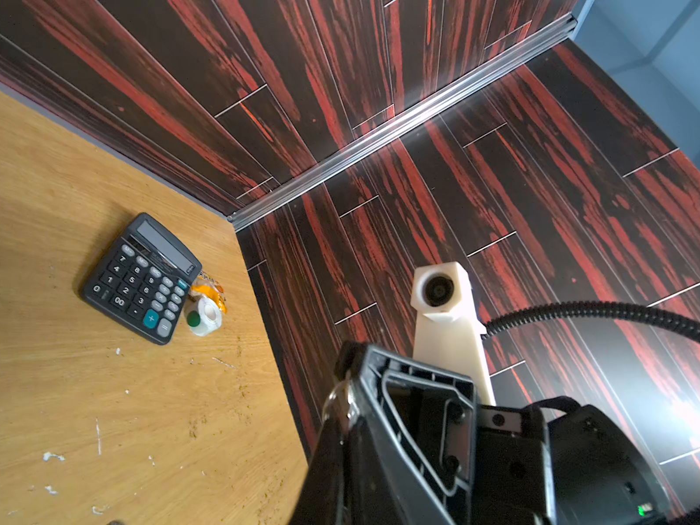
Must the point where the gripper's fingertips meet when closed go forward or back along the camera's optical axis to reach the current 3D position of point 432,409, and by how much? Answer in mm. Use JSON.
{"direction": "forward", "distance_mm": 46}

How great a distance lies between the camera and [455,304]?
0.185 meters

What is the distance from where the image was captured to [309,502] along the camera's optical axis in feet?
0.199

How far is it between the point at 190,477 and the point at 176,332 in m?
0.179

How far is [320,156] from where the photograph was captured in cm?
75.8

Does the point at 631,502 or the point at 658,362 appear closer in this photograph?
the point at 631,502

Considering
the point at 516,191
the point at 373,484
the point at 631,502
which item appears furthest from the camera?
the point at 516,191

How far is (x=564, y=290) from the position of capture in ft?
1.996

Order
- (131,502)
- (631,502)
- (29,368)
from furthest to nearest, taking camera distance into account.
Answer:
(131,502)
(29,368)
(631,502)

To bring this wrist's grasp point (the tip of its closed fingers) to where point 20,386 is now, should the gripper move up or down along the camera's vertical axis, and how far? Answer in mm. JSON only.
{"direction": "down", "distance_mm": 46}

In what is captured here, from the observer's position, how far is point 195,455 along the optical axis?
36.8cm

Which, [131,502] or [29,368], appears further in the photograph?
[131,502]

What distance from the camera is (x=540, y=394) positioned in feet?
1.908

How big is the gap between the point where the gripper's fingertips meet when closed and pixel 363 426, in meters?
0.021

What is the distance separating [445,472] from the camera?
0.392 feet

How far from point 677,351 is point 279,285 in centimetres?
81.3

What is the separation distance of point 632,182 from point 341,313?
2.175 feet

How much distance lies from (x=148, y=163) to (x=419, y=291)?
0.584m

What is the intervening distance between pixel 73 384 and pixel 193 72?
1.366 feet

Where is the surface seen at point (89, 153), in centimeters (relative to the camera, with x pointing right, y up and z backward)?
(-38.1, 14.9, -42.4)

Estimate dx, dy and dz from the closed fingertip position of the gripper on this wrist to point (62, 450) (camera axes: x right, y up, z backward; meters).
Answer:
(-0.249, -0.101, -0.156)

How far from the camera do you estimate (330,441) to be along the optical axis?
76mm

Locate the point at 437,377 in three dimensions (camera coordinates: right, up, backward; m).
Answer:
(0.040, -0.050, -0.136)

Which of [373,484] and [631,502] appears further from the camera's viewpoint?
[631,502]

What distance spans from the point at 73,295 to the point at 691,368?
955 millimetres

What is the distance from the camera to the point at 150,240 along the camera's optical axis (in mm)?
415

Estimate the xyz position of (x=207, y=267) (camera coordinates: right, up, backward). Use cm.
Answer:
(-28.0, -1.1, -57.3)
